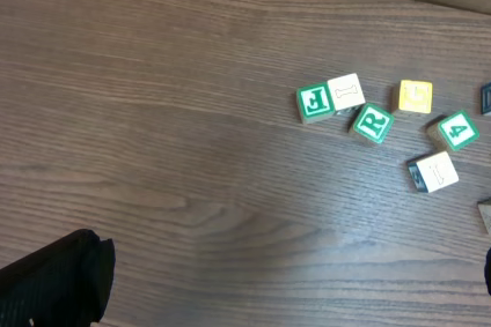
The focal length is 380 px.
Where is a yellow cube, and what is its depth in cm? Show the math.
Position in the image: (412, 94)
Endpoints: (394, 96), (431, 96)
Apparent size = 431 - 394 = 37 px
True size ~ 3.5 cm
Depth = focal length * true size / apparent size = 380 * 3.5 / 37 = 35.9 cm
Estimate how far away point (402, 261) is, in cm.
35.6
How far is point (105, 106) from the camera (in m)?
0.39
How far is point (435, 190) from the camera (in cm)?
37.0
